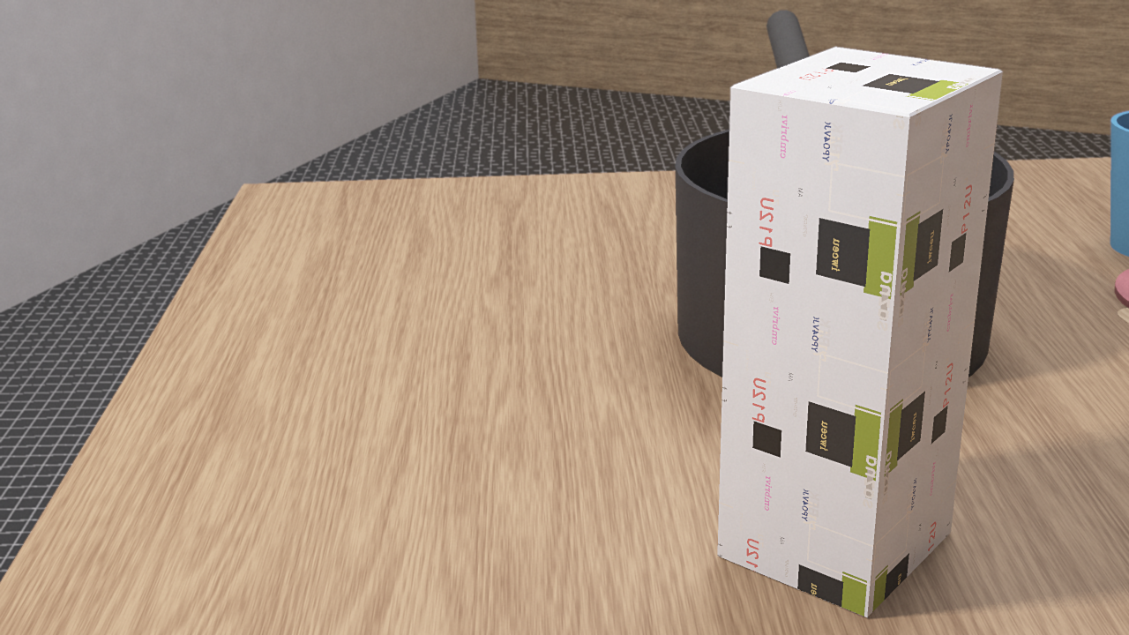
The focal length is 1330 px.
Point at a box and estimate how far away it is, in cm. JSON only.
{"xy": [850, 315], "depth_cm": 45.1}
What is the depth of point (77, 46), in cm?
299.8
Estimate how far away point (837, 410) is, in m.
0.47
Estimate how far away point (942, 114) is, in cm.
43.2
